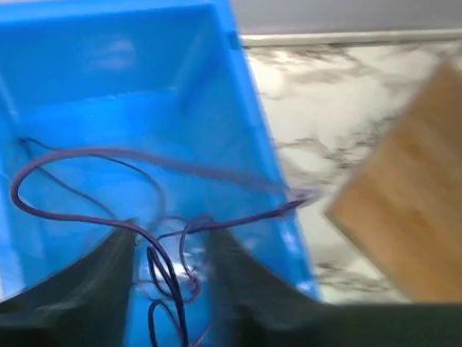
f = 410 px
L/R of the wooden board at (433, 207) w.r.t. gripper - right
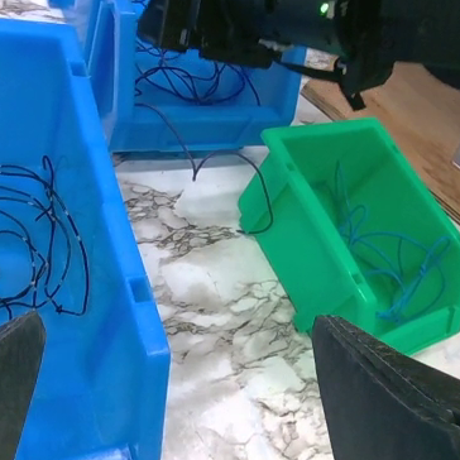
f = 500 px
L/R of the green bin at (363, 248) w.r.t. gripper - right
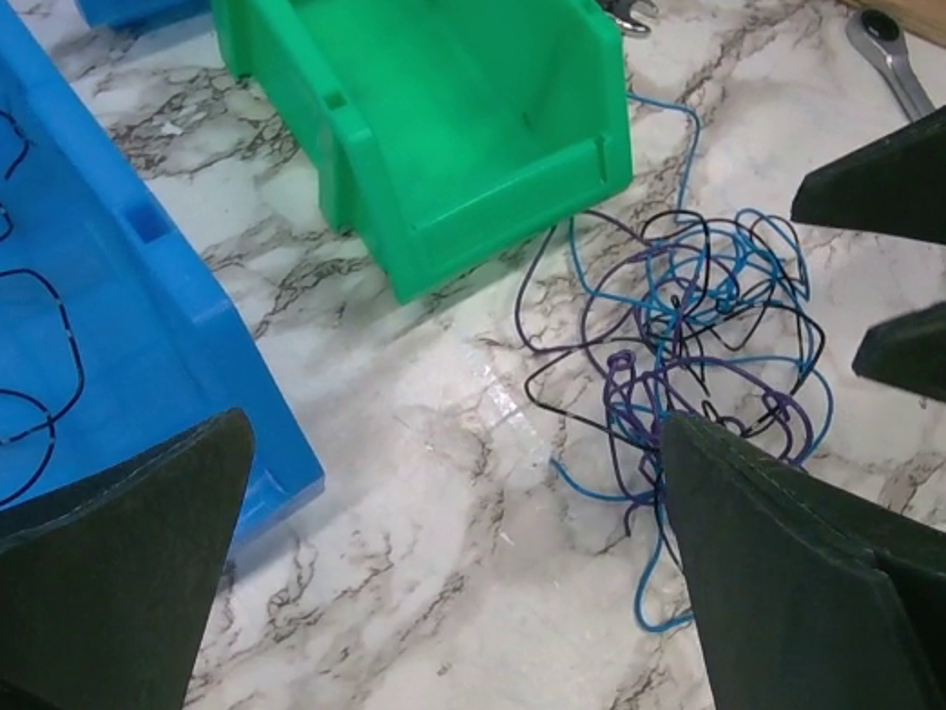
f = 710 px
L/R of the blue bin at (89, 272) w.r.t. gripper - left
